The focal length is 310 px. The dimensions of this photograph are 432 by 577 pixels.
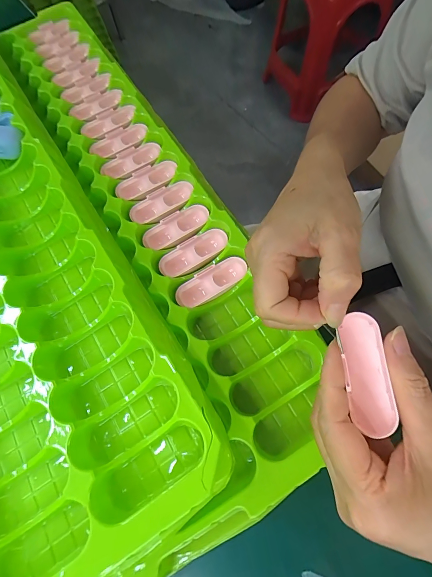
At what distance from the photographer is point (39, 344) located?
215 millimetres

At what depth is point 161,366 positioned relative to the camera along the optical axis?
20.1 cm

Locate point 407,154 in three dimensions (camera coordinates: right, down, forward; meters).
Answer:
(0.141, -0.099, 0.229)

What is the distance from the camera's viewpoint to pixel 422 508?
0.135 metres

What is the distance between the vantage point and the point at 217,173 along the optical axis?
1218 millimetres

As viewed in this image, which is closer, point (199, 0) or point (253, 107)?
point (253, 107)

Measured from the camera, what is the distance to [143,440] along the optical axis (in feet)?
0.664

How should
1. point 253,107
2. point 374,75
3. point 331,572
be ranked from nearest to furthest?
1. point 331,572
2. point 374,75
3. point 253,107

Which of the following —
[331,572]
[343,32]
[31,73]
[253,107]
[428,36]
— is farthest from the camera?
[253,107]

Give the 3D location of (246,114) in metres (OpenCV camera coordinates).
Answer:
(0.136, -0.774, 1.377)

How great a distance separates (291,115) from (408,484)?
56.92 inches

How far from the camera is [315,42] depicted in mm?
1064

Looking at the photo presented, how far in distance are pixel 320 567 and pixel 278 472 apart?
65 millimetres

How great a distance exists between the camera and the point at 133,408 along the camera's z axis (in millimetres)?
215

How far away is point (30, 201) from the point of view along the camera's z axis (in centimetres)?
29.0

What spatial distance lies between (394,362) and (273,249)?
88 mm

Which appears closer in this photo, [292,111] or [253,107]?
[292,111]

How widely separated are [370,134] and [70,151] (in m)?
0.301

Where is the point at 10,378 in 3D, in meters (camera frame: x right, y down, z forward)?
(-0.149, 0.066, 0.225)

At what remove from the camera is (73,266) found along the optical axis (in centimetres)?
26.0

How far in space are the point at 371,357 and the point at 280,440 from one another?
92 mm

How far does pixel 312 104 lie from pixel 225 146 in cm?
37.0

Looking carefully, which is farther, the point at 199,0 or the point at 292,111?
the point at 199,0
